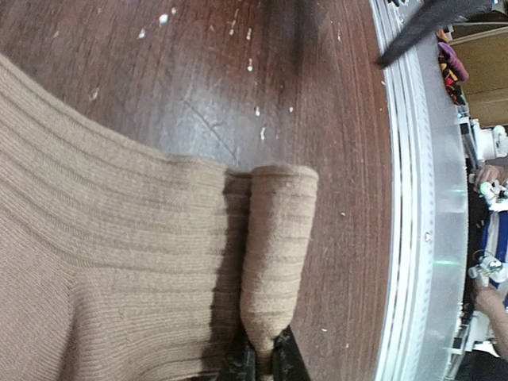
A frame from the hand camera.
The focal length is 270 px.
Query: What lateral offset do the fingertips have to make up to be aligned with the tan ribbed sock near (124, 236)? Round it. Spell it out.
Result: left by four centimetres
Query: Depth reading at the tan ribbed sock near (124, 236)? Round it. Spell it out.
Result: seven centimetres
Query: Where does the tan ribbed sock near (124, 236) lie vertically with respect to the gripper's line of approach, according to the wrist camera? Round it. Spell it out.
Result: up by five centimetres
